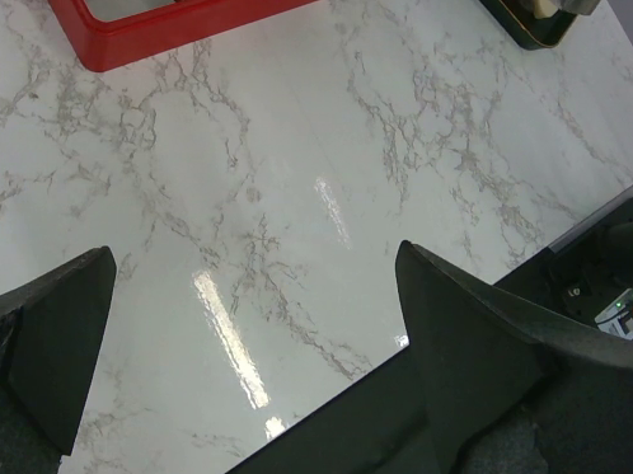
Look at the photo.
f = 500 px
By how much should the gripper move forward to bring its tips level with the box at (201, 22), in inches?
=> 10.5
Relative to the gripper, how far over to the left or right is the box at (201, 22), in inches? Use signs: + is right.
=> -1.6
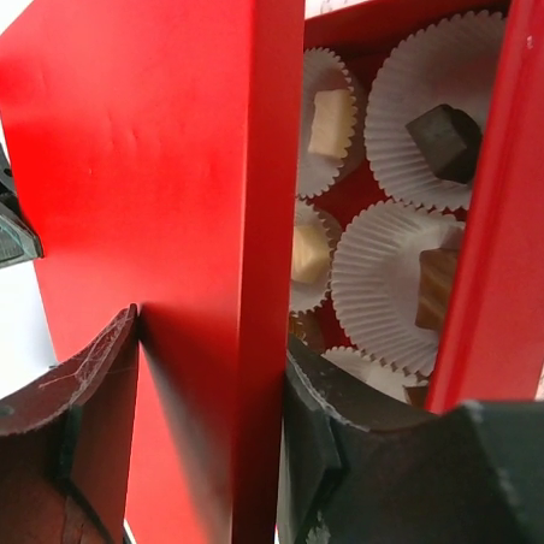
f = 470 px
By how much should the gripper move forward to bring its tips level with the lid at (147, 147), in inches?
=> 0.7
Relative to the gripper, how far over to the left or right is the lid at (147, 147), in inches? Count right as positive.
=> -0.5
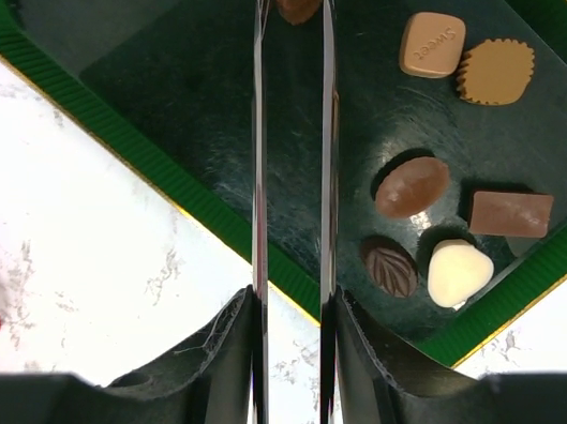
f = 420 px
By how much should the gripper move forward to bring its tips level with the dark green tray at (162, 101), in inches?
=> 4.5
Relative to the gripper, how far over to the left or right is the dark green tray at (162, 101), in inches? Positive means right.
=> -2.7
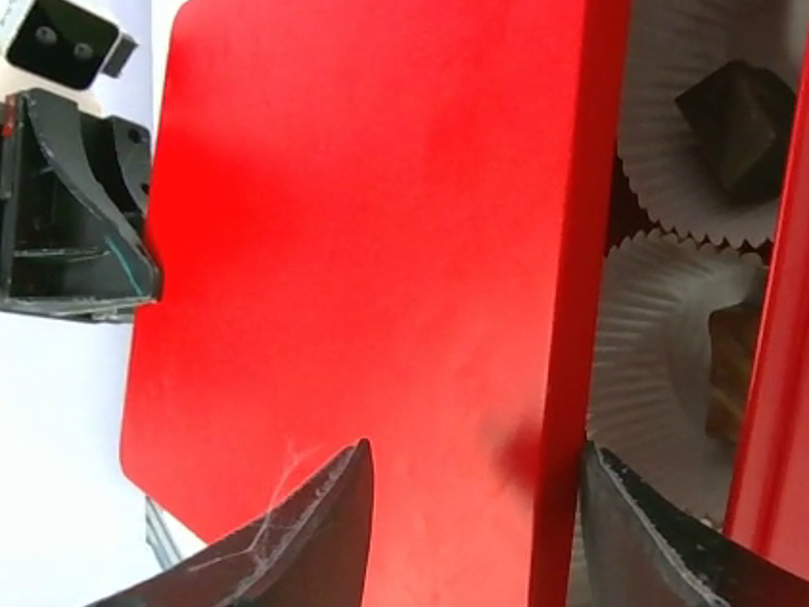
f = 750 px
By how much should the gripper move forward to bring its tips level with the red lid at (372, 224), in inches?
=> 2.5
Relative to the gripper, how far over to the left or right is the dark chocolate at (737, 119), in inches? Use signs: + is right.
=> 2.3
